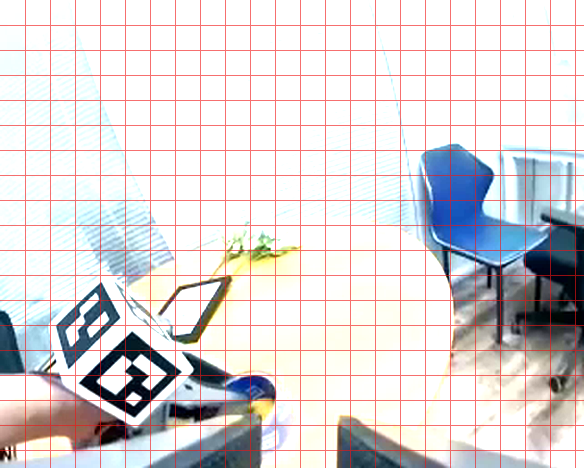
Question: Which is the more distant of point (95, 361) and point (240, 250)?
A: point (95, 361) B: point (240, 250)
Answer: B

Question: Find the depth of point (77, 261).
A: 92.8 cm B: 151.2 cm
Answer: A

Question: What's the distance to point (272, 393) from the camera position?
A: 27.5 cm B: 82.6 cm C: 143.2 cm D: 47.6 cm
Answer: A

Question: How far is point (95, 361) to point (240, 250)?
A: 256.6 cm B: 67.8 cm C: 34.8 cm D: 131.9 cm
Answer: B

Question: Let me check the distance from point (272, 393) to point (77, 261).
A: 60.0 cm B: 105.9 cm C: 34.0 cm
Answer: B

